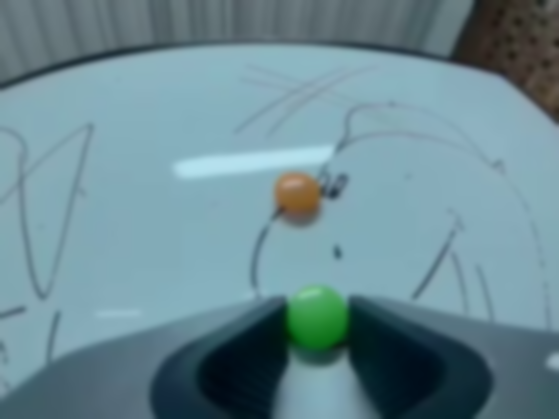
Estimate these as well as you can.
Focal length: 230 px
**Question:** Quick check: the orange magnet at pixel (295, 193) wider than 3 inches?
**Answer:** no

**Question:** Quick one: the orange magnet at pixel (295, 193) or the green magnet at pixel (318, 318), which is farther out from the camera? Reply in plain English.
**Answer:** The orange magnet is deeper.

